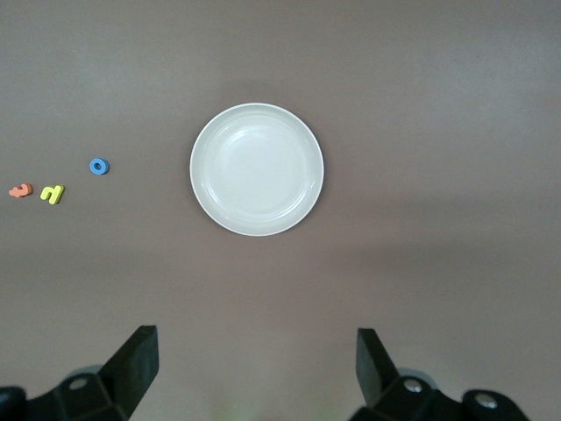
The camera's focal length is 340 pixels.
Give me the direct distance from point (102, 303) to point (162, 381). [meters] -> 0.18 m.
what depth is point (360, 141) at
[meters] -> 0.52 m.
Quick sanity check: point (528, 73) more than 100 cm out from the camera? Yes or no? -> No.
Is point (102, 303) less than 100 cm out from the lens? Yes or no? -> Yes.
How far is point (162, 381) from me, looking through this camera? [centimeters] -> 62 cm.
